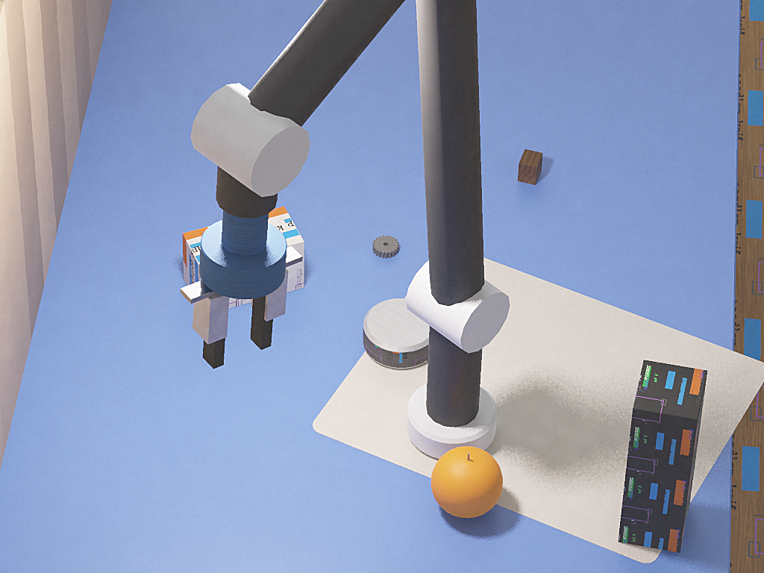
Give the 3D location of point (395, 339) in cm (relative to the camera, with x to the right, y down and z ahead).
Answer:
(1.6, 6.0, 356.3)

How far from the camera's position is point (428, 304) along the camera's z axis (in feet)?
11.00

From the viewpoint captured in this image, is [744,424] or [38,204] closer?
[38,204]

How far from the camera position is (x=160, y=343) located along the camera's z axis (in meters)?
3.60

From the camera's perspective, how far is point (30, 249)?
354.8 centimetres

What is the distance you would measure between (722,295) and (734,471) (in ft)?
2.90

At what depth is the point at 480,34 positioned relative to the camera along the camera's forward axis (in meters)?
4.00

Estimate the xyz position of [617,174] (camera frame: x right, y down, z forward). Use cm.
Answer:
(28.3, -13.4, 381.7)

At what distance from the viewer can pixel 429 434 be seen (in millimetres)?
3464

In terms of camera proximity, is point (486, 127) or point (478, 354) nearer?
point (478, 354)

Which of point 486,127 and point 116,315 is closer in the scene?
point 116,315

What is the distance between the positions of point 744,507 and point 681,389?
1.23 m

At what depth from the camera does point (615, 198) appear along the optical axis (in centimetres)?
378.8

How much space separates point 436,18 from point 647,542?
2.250 ft

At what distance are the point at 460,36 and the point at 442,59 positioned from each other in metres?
0.03

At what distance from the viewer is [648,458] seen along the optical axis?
3.30 metres

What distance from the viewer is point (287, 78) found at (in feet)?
9.56
